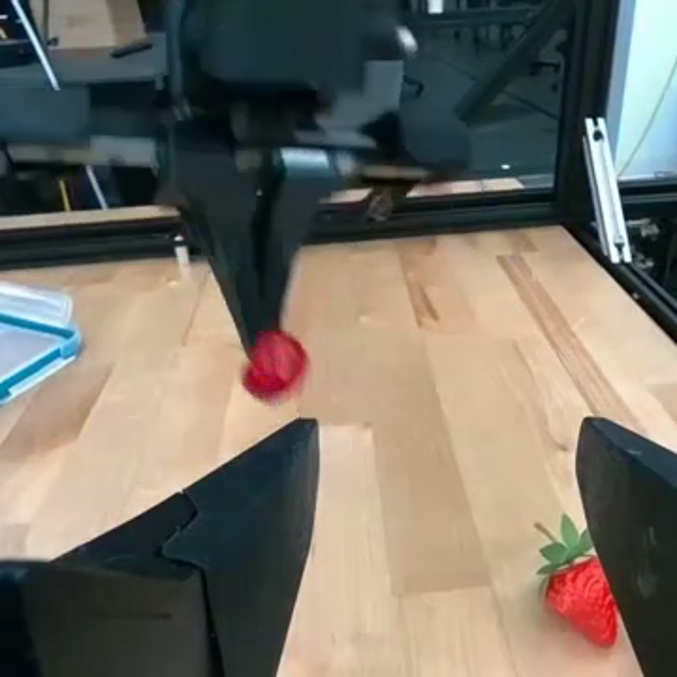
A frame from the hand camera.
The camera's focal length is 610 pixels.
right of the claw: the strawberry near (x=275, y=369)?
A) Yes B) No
B)
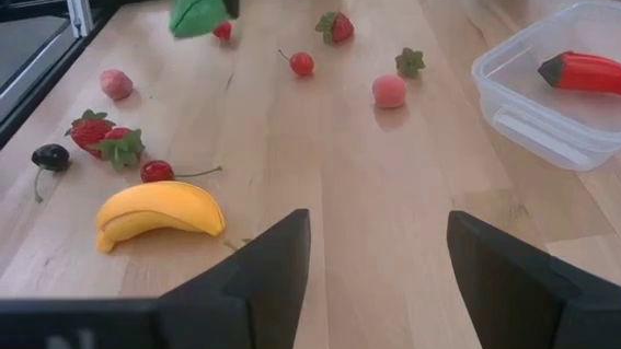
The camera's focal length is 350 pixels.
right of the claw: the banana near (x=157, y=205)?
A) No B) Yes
A)
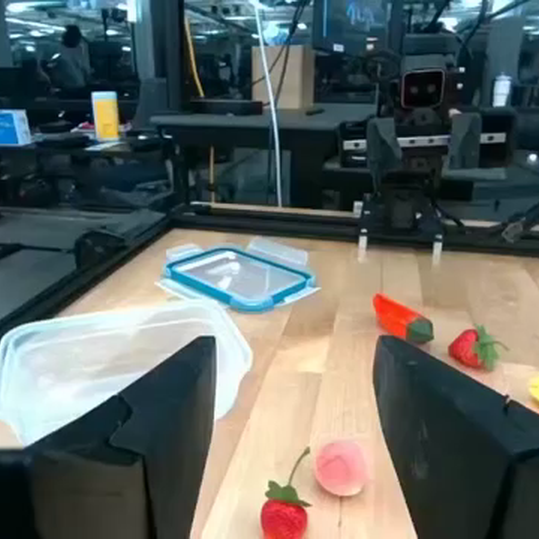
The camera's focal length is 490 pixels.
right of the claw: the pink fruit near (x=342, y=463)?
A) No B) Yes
B)
